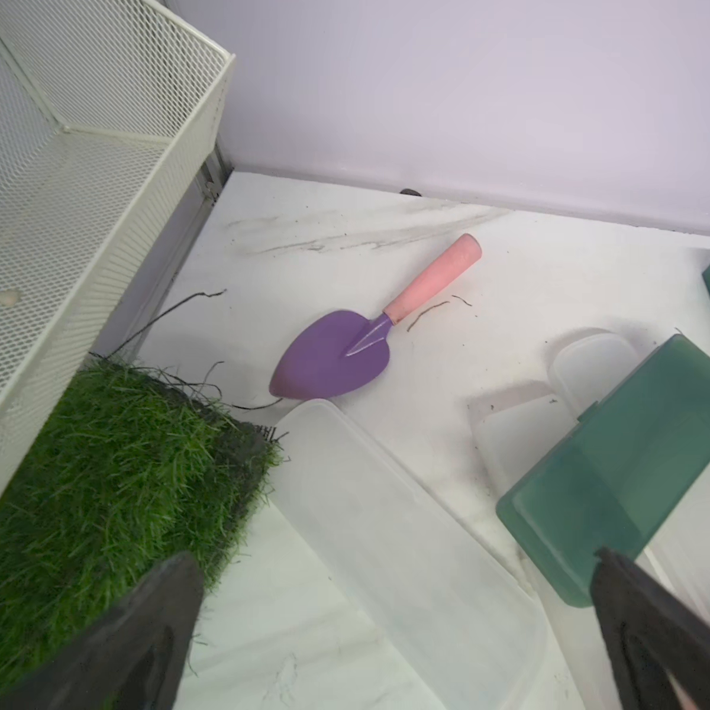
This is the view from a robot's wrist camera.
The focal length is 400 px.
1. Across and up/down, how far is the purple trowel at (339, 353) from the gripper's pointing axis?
left 5.4 cm and down 6.4 cm
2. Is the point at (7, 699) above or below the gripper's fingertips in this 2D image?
below
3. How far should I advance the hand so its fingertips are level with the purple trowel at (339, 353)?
23.2 cm
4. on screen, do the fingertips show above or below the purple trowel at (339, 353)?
below
